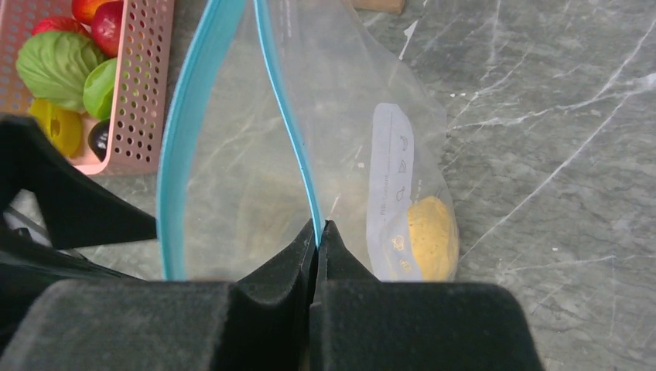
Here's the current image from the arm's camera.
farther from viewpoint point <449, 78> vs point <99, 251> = point <99, 251>
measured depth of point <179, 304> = 3.2 cm
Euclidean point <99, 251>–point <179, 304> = 51.1 cm
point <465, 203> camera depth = 33.4 cm
